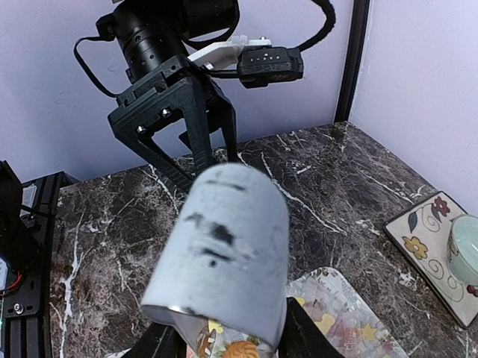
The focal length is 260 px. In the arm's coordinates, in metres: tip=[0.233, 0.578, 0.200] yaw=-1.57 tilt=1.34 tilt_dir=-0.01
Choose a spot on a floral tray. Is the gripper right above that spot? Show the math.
Floral tray: at (419, 230)
Where the gripper would land: (233, 309)
Error right in the picture ~ 0.306 m
Error up in the picture ~ 0.167 m
Picture right, in the arm's axes = (cos(yaw), sin(yaw)) = (cos(-1.57), sin(-1.57)) = (0.001, -1.000)
Picture up, in the arm's axes = (-sin(yaw), cos(yaw)) = (1.000, 0.001)
Move = error right * picture right + error up * picture up = 0.306 * (0.001, -1.000) + 0.167 * (1.000, 0.001) = (0.167, -0.306) m
Goal = tip + move = (0.233, 0.578) + (0.167, -0.306) = (0.400, 0.272) m
Distance to move = sqrt(0.167**2 + (-0.306)**2) = 0.349 m
Lined up (within 0.02 m)? 0.349 >= 0.02, so no
